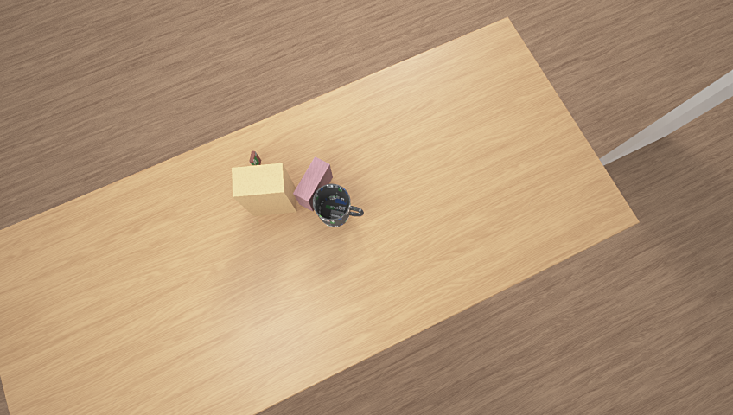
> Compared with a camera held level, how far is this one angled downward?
76°
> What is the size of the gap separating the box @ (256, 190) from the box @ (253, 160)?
5 cm
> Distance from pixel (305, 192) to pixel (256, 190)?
12 cm
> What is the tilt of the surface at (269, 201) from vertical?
0°
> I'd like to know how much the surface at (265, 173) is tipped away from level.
0°
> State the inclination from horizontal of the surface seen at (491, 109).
0°
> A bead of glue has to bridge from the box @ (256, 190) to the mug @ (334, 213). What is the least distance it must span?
5 cm
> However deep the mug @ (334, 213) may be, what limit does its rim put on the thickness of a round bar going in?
8 cm
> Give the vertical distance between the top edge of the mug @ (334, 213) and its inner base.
10 cm
